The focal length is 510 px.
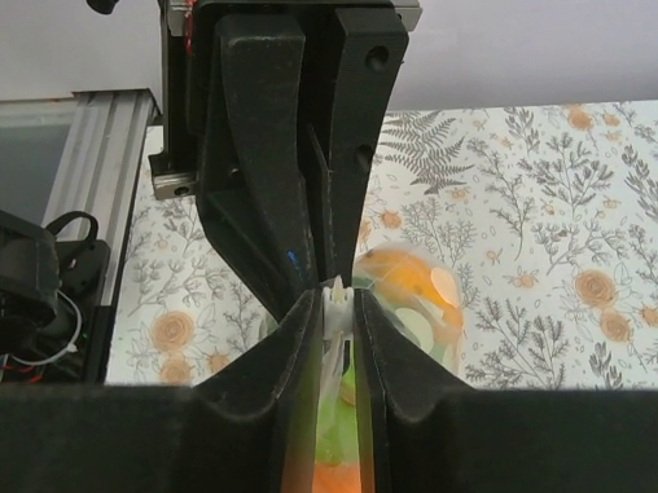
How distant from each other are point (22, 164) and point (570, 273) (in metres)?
0.604

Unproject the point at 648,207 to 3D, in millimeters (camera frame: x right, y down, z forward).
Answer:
(340, -41, 528)

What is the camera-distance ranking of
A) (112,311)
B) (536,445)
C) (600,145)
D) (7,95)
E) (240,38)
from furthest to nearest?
(7,95)
(600,145)
(112,311)
(240,38)
(536,445)

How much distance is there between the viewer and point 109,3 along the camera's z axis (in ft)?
0.619

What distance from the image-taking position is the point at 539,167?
0.558 metres

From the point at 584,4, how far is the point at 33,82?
0.636 m

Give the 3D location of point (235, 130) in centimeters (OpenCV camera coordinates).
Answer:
(-2.6, -3.2, 14.1)

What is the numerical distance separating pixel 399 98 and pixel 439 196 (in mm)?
162

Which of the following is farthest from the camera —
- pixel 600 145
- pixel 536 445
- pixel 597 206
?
pixel 600 145

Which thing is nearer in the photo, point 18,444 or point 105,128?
point 18,444

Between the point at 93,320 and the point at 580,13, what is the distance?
1.953 ft

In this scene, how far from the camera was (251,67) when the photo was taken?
131mm

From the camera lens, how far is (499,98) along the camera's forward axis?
0.636 m

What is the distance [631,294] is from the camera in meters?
0.480

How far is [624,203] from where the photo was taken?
53.1 centimetres

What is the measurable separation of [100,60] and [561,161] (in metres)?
0.537

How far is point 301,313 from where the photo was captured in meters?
0.119

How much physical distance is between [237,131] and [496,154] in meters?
0.484

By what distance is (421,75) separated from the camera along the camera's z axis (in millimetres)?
602

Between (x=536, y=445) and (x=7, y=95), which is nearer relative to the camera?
(x=536, y=445)

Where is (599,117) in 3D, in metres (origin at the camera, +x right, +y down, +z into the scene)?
(0.323, -0.155, 0.593)

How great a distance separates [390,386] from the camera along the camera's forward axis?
0.078m
